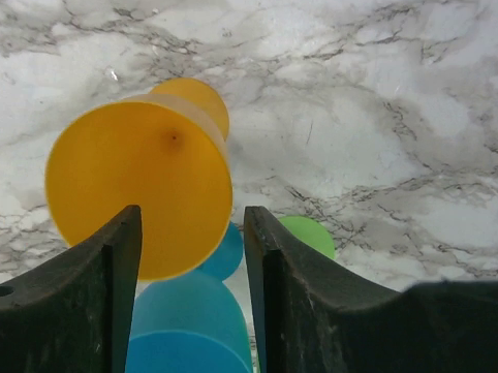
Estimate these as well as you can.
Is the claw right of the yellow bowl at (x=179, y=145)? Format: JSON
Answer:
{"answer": true}
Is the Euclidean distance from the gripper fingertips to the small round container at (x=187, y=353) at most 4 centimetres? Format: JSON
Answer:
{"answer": false}
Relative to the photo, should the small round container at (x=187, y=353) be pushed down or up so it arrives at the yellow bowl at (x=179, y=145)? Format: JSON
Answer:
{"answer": "up"}
